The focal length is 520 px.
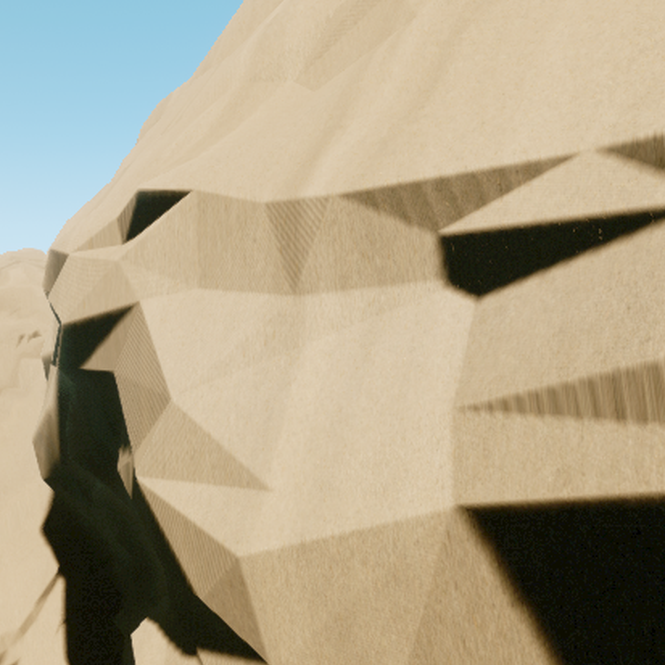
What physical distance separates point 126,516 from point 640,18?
8101mm

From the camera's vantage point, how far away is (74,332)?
176 inches

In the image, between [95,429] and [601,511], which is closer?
[601,511]

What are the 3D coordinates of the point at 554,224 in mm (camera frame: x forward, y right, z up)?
(2073, 853, 414)

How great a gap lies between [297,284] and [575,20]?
6.04 ft

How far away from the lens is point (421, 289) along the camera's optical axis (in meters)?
2.54

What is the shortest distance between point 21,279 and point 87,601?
8.89 m

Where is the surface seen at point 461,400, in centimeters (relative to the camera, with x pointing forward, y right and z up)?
(218, 53, -29)

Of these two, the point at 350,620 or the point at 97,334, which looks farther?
the point at 97,334

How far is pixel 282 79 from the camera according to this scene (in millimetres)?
4690

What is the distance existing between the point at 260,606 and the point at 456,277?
6.06 feet

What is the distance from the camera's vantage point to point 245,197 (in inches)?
128

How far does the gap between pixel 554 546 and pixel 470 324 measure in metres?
0.95

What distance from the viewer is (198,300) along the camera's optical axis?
134 inches

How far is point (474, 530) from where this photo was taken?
6.71 ft

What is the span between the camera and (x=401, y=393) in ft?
7.71

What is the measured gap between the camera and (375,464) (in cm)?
228

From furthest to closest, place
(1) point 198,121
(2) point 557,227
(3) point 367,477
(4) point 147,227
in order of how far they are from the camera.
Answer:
(1) point 198,121, (4) point 147,227, (3) point 367,477, (2) point 557,227

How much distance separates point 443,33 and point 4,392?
41.7ft

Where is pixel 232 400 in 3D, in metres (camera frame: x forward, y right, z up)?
(2.87, -0.57, -0.39)

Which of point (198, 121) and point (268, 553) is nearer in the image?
point (268, 553)

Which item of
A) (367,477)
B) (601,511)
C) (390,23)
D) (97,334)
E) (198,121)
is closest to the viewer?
(601,511)

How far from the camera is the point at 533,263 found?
7.18 feet
